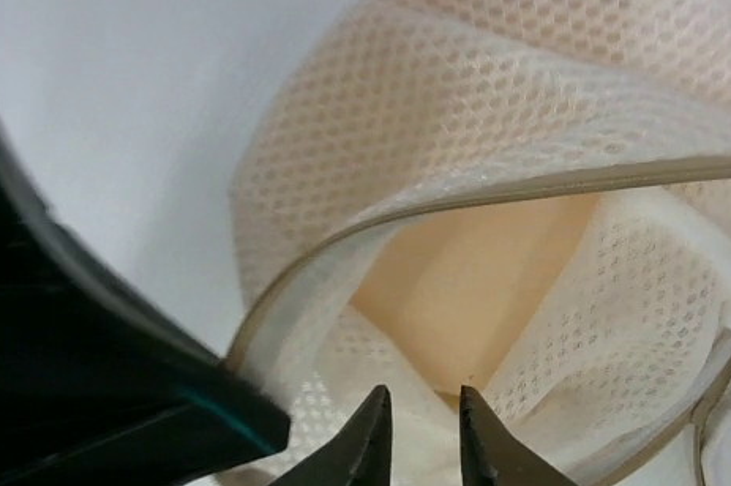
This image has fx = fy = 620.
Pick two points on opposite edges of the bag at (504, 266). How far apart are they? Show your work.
Physical size ≈ 15.6 cm
Opposite edges: (334, 30), (644, 460)
Size in pixels = √((644 − 334)² + (460 − 30)²) = 530 px
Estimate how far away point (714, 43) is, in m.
0.165
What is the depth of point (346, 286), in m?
0.167
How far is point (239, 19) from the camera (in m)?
0.236
